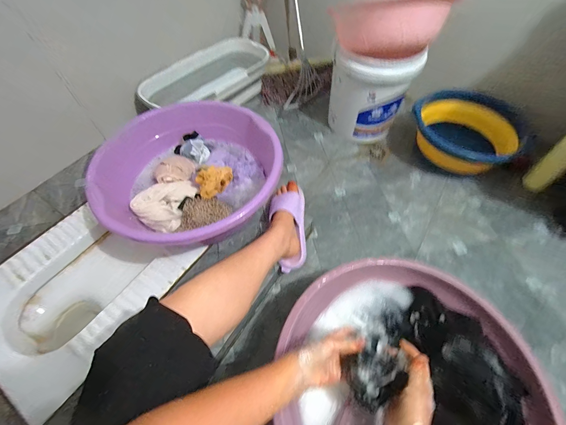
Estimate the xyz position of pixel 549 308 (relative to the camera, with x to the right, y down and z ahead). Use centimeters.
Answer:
(71.4, 25.6, 69.5)

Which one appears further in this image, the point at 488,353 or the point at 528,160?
the point at 528,160

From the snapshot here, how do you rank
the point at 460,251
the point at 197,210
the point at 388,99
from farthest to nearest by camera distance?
the point at 388,99 → the point at 460,251 → the point at 197,210

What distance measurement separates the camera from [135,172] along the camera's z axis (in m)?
0.819

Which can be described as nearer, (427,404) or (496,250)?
(427,404)

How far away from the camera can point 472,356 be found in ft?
1.413

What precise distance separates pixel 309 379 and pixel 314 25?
1.230 m

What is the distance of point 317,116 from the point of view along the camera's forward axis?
1.151 metres

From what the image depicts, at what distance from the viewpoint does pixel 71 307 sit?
802 mm

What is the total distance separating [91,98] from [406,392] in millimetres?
1273

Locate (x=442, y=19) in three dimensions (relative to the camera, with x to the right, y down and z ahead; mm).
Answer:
(442, -535, 712)

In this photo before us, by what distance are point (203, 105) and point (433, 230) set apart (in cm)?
81.2

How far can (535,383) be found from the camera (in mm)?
457

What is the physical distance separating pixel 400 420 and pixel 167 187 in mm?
733

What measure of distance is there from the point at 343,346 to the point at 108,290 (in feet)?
2.535

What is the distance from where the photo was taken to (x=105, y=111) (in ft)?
3.531

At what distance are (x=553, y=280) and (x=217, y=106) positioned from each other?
1.096m

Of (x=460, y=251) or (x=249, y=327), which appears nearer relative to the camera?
(x=249, y=327)

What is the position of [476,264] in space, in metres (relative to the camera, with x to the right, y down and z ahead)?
(0.564, 0.152, 0.759)

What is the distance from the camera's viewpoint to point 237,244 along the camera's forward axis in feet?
2.440

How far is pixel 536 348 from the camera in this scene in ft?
2.105

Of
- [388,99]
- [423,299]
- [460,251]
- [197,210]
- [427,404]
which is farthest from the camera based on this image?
[388,99]

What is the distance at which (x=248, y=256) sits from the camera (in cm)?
55.7
